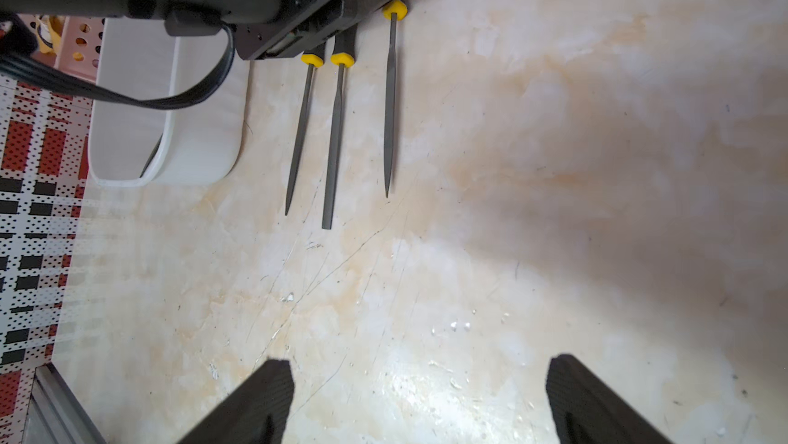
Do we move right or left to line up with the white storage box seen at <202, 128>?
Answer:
left
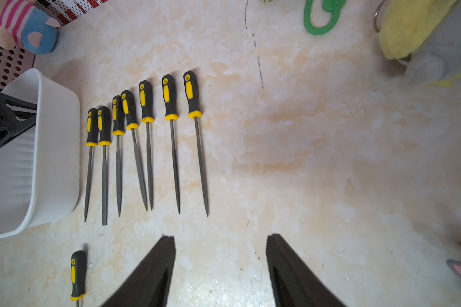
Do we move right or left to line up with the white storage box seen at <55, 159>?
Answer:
left
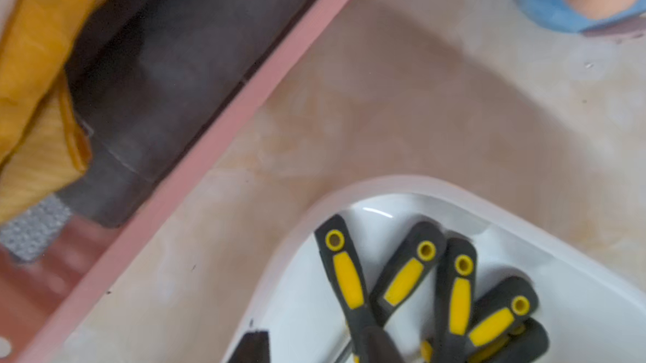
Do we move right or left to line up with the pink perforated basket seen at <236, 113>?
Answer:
left
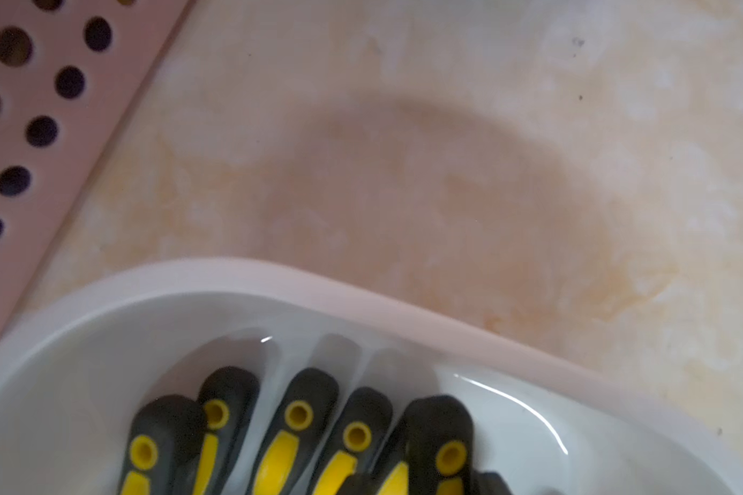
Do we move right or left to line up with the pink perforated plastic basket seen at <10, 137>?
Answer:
left
